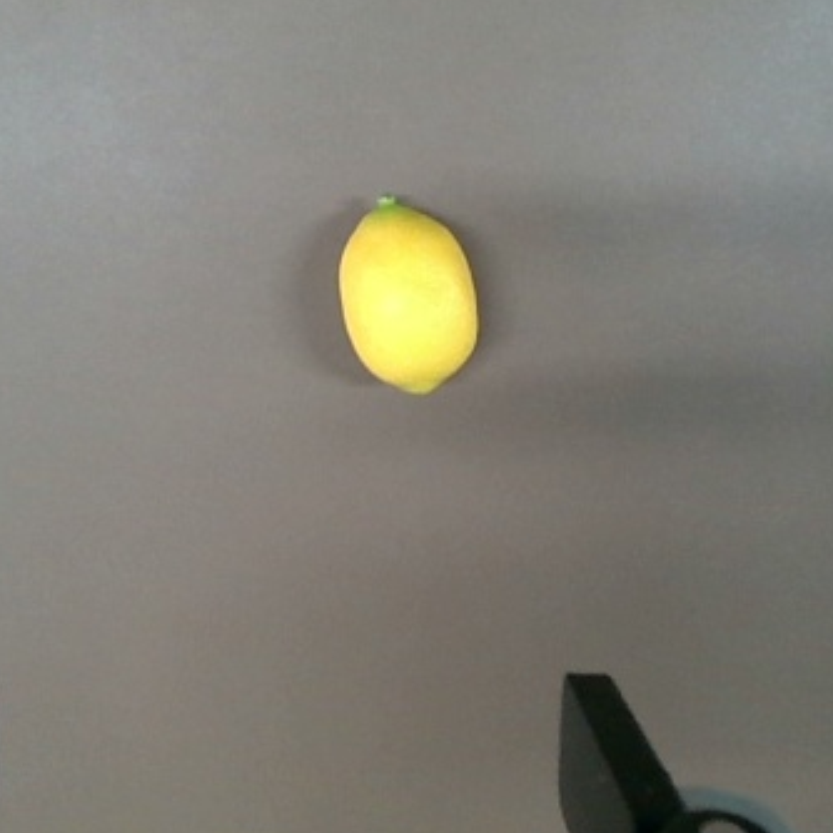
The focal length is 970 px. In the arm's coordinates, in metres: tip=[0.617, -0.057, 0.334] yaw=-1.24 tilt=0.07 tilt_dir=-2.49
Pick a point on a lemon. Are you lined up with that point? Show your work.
Lemon: pixel (407, 283)
Spot straight below the gripper: (305, 375)
Gap right in the picture: about 0.047 m
Gap up in the picture: about 0.051 m
Picture right, in the arm's axes = (cos(yaw), sin(yaw)) = (cos(-1.24), sin(-1.24)) = (0.325, -0.946)
Picture up, in the arm's axes = (-sin(yaw), cos(yaw)) = (0.946, 0.325)
Move = gap right * picture right + gap up * picture up = 0.047 * (0.325, -0.946) + 0.051 * (0.946, 0.325) = (0.064, -0.028) m
Target = tip + move = (0.617, -0.057) + (0.064, -0.028) = (0.681, -0.085) m
Distance to move = sqrt(0.064^2 + (-0.028)^2) = 0.070 m
Lined up (within 0.02 m)? 0.070 >= 0.02, so no
